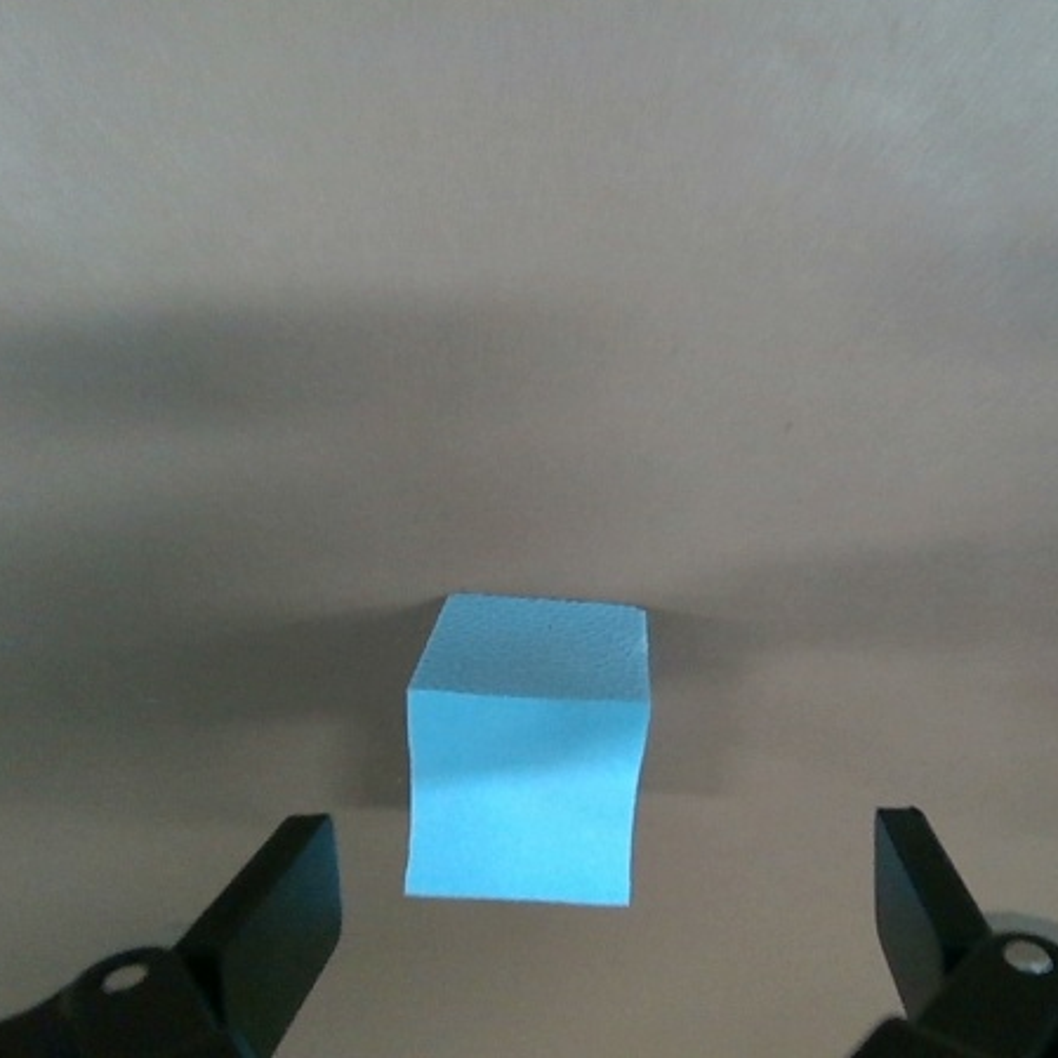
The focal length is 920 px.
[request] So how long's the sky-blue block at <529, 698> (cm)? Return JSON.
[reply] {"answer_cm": 8.1}
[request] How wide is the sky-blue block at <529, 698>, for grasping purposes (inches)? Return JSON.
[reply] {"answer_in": 2.2}
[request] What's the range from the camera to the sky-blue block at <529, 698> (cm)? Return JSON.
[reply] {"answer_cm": 21.8}
